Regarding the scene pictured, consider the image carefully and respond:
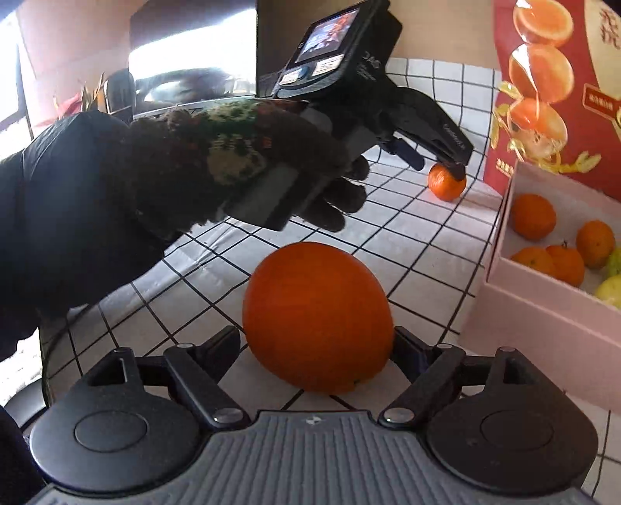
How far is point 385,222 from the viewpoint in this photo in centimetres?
27.1

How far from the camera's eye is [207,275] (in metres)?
0.228

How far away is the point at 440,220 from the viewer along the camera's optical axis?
268 mm

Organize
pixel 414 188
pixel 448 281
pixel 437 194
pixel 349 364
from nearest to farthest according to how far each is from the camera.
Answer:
pixel 349 364
pixel 448 281
pixel 437 194
pixel 414 188

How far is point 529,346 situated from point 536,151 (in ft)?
0.786

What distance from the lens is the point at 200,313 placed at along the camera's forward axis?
0.642ft

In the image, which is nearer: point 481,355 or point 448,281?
point 481,355

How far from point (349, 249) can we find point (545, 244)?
0.662ft

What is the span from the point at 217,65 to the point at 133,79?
57.8 centimetres

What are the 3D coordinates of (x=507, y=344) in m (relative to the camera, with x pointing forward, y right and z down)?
(0.130, 0.108, 0.046)

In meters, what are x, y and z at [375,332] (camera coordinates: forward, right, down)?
(0.106, 0.023, 0.027)

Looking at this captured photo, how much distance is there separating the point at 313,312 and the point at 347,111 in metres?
0.135

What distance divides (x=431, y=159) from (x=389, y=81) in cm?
24.0

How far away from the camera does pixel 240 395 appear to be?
0.144 meters

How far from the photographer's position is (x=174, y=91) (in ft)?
1.916

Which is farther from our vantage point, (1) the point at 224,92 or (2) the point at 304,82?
(1) the point at 224,92

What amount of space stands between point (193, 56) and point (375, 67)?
559mm

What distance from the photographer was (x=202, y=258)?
0.247m

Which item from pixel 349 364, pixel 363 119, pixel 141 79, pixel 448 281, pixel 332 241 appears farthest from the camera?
pixel 141 79

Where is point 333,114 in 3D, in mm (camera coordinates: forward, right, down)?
(170, 12, -95)

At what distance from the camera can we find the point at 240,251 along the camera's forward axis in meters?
0.251

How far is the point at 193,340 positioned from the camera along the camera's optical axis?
0.176 m
